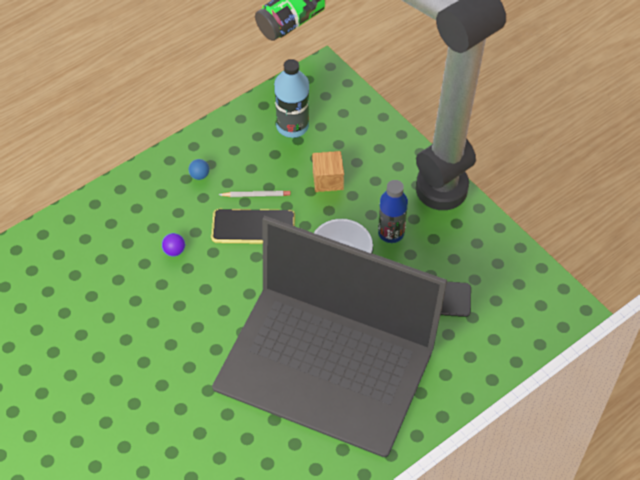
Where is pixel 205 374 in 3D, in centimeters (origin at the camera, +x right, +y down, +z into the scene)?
(-19.8, 23.2, 209.6)

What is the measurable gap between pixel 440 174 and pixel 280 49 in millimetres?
1671

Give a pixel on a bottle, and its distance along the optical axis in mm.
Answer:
(292,100), 2301 mm

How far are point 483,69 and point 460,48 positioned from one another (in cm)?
183.4

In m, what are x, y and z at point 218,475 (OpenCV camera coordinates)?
(-0.167, 0.387, 1.992)

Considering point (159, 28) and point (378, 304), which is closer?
point (378, 304)

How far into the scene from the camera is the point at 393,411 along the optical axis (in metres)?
2.04

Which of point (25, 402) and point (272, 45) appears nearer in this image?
point (25, 402)

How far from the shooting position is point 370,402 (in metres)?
2.05

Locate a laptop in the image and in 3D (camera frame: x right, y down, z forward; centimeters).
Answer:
(334, 338), at (2.5, 17.2, 212.2)

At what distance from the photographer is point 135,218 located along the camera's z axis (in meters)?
2.28

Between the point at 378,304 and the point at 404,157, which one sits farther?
the point at 404,157

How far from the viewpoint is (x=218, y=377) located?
2080 mm

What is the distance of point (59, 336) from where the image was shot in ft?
7.01

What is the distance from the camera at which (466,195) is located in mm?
2296

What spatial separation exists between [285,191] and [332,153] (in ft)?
0.38

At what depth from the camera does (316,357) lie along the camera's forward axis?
2.10 meters

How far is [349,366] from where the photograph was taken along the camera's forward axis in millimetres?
2091

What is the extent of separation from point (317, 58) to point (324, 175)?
13.63 inches
